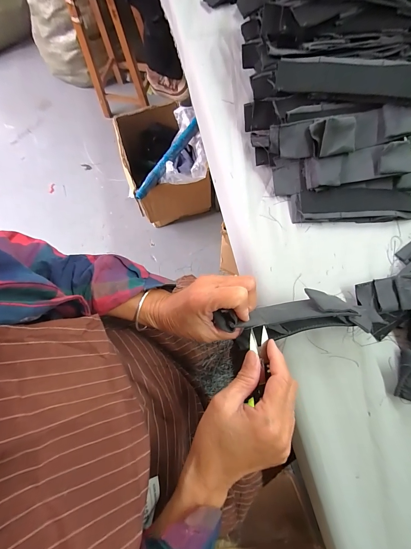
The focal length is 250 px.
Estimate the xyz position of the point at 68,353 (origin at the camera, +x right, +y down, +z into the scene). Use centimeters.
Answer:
(-10.5, 6.2, 19.7)

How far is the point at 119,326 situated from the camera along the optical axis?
352mm

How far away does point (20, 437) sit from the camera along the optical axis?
146mm

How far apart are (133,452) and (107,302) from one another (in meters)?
0.155

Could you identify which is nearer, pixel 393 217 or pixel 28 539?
pixel 28 539

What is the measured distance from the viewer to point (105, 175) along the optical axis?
4.485ft

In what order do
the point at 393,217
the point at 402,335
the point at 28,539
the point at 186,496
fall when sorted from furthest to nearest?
the point at 393,217 > the point at 402,335 > the point at 186,496 > the point at 28,539

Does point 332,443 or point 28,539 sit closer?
point 28,539

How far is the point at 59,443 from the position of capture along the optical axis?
0.165m

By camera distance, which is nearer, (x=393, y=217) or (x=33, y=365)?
(x=33, y=365)

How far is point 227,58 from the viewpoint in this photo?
508 millimetres

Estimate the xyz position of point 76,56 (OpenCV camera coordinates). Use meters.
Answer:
(-0.656, -1.110, 1.398)

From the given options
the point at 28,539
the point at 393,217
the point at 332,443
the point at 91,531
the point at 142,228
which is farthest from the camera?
the point at 142,228

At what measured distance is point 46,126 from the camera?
1.484 metres

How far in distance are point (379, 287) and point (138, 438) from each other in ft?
1.096

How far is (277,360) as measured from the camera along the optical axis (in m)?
0.228

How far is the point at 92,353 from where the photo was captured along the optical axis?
215mm

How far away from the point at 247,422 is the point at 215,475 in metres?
0.054

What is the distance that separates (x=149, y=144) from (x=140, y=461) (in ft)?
4.275

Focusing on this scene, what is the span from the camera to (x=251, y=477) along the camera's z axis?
1.114 feet

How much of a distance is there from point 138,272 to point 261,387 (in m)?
0.210

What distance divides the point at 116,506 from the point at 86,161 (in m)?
1.536

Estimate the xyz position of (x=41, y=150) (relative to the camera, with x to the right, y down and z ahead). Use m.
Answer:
(-0.858, -0.645, 1.418)
